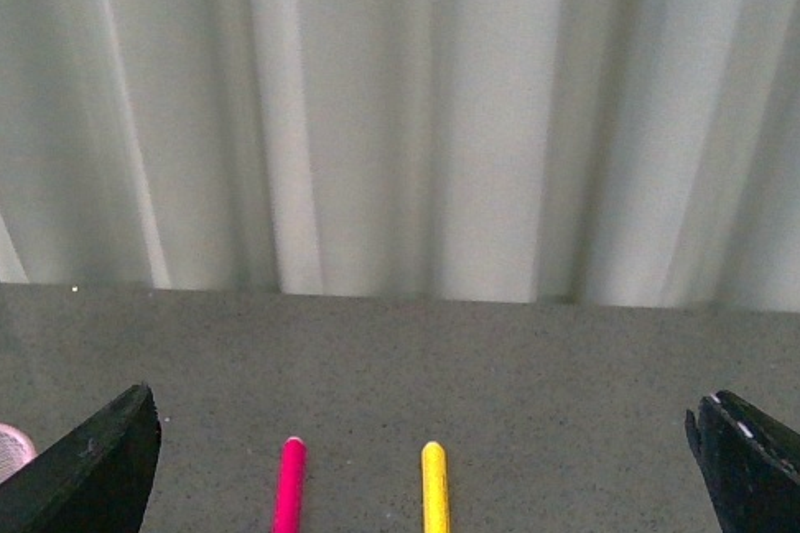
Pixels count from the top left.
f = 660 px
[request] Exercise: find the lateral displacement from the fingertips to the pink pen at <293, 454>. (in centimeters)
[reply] 5.6 centimeters left
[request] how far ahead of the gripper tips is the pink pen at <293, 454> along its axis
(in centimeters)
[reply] Around 25.2 centimeters
